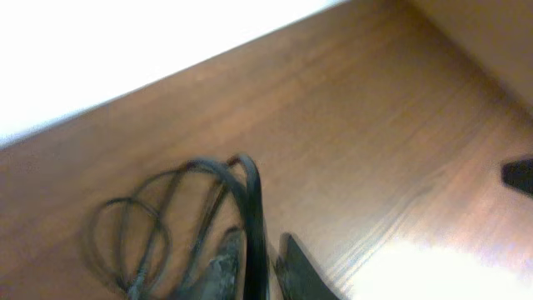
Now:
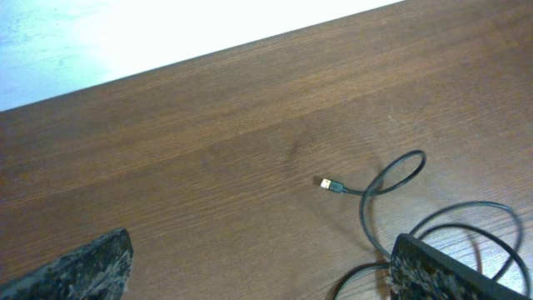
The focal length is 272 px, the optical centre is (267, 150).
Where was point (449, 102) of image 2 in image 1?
[281, 144]
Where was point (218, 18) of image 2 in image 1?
out of view
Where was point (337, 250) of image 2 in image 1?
out of view
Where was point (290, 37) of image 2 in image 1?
[90, 115]
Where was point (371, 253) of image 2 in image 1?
out of view
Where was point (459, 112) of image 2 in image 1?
[293, 153]
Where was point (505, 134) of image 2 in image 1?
[337, 162]
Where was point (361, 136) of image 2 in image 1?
[196, 208]
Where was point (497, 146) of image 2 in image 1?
[334, 175]
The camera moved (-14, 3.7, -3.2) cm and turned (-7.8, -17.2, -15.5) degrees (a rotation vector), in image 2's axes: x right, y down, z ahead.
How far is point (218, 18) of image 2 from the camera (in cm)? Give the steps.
Same point in image 1: out of view, so can't triangulate
Depth by eye ≈ 38.0 cm
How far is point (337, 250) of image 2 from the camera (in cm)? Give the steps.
Same point in image 1: out of view, so can't triangulate
Depth by eye ≈ 37.7 cm
